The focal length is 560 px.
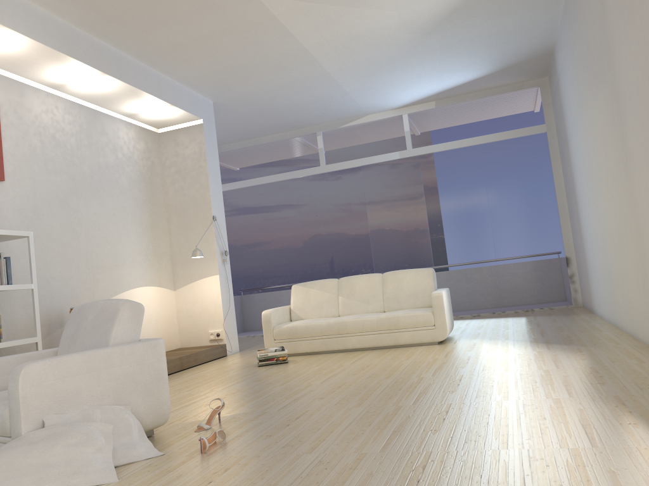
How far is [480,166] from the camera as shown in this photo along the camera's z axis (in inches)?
356

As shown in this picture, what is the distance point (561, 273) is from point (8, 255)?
24.3 feet

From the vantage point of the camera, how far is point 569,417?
274cm

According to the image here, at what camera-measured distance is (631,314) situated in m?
4.97

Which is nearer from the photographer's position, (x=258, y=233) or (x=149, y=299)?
(x=149, y=299)

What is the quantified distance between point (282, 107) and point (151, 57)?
264 cm

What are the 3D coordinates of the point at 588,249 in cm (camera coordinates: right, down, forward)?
(330, 8, 704)

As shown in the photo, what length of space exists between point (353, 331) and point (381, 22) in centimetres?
345

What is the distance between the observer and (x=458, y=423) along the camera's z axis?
2.89m

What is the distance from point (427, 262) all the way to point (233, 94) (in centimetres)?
407

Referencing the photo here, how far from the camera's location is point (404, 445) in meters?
2.62

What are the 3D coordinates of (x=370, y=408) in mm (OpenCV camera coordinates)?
(282, 1017, 3449)

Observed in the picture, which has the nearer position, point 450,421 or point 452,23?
point 450,421

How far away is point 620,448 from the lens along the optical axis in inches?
88.2

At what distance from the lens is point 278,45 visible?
6461 mm

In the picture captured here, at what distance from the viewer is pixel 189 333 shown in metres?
7.64

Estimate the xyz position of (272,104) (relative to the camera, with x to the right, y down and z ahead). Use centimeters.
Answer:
(-78, -210, 848)

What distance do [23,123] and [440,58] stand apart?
5.06m

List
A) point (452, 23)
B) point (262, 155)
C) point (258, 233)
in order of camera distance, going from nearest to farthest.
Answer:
point (452, 23), point (262, 155), point (258, 233)

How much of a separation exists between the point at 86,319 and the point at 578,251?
6799mm

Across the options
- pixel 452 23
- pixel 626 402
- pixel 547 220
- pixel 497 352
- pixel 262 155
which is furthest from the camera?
pixel 262 155

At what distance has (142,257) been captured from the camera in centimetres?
718

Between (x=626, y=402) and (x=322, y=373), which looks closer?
(x=626, y=402)
